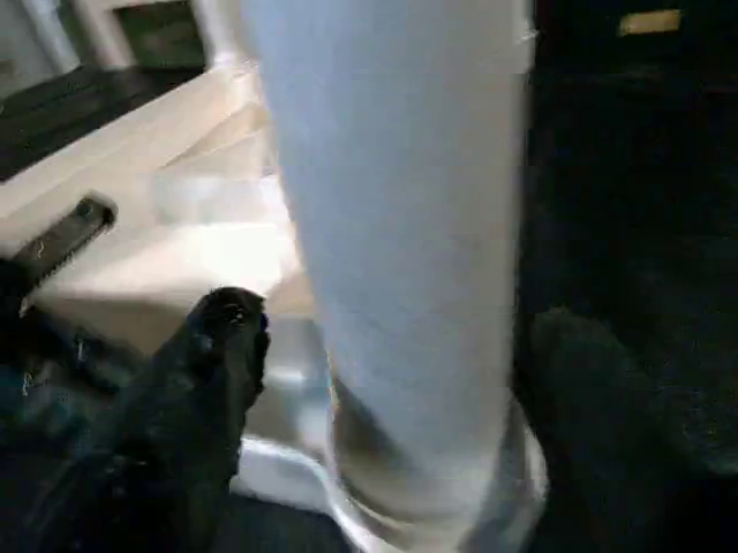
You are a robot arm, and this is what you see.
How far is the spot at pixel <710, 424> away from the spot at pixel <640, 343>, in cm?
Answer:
4.0
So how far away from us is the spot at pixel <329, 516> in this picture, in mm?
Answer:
151
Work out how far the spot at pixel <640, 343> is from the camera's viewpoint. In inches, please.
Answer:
7.1
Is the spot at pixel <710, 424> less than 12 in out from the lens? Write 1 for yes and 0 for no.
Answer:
1
